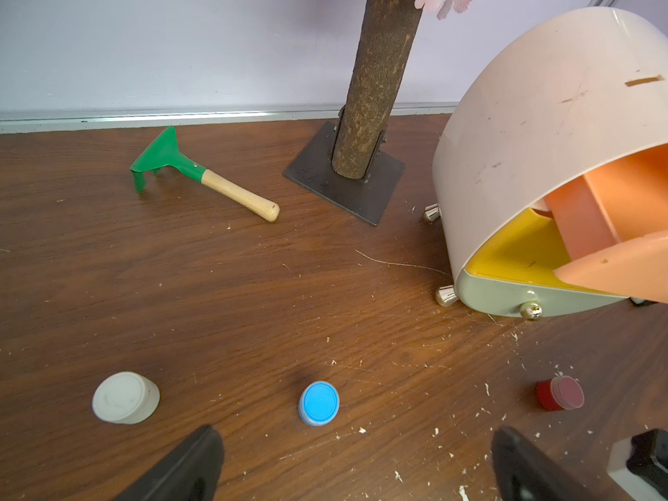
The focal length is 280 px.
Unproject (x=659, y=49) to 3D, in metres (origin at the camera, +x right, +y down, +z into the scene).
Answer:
(0.238, -0.138, 0.200)

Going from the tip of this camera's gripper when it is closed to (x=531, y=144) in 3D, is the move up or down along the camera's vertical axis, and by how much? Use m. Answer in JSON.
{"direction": "up", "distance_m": 0.134}

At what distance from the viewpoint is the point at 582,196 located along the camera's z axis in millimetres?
177

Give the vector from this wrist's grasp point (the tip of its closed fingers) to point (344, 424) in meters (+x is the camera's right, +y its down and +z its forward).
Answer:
(0.004, 0.101, 0.170)

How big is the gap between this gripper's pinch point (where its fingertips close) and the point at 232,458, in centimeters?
20.0

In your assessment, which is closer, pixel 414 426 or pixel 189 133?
pixel 414 426

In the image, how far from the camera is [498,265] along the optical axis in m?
0.25

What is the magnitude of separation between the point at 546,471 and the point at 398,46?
32.2 centimetres

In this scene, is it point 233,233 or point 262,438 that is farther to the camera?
point 233,233

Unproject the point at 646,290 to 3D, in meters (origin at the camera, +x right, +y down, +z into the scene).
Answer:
(0.215, 0.025, 0.176)

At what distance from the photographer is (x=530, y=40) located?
0.836 ft

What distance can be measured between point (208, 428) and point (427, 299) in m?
0.31

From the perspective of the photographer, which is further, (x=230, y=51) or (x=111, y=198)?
(x=230, y=51)

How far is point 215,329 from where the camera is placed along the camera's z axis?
0.28 m

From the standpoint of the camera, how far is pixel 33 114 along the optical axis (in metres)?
0.37

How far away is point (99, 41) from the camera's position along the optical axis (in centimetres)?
35.7

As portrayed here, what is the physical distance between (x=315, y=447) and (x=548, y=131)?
312 mm

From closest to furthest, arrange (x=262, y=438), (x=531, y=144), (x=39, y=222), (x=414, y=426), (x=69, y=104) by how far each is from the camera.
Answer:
(x=531, y=144) → (x=262, y=438) → (x=414, y=426) → (x=39, y=222) → (x=69, y=104)

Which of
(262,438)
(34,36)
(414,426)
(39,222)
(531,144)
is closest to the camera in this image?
(531,144)

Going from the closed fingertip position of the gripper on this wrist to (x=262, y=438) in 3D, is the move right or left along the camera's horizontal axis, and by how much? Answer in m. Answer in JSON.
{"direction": "left", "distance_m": 0.069}

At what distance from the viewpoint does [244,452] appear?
0.775ft

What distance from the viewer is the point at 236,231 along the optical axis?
344 millimetres

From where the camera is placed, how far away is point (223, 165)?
15.43 inches

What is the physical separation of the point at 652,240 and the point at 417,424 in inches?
9.23

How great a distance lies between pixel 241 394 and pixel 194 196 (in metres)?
0.23

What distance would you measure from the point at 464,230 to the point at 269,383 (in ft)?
0.76

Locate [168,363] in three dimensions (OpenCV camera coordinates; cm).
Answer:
(-14.9, 9.7, 26.1)
